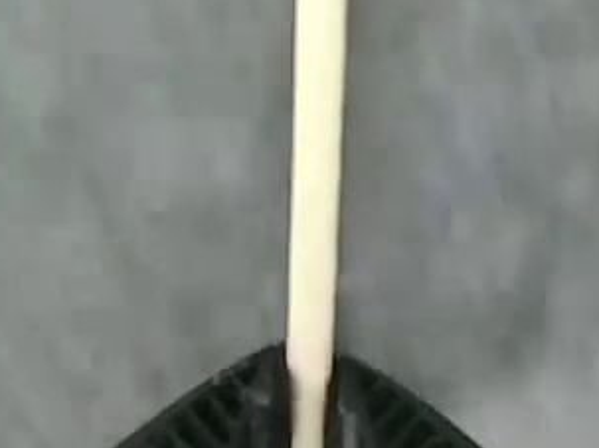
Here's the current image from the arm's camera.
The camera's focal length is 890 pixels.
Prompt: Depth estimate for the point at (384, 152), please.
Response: Around 10.8 centimeters

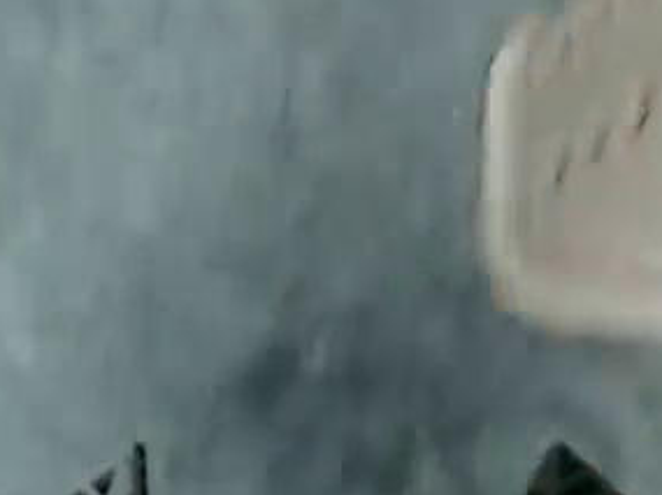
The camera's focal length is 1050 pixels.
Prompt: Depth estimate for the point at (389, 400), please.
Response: Around 23.9 centimeters

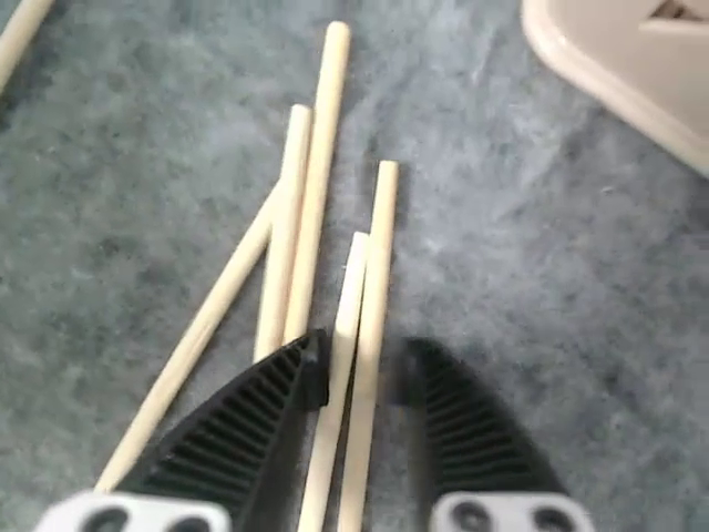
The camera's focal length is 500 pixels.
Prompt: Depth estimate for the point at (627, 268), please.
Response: Around 11.7 centimeters

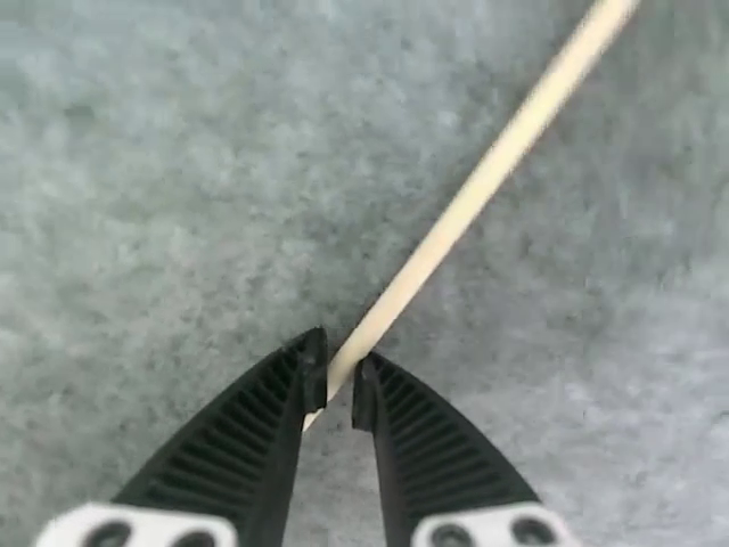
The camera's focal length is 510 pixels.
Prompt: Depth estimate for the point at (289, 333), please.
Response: Around 11.8 centimeters

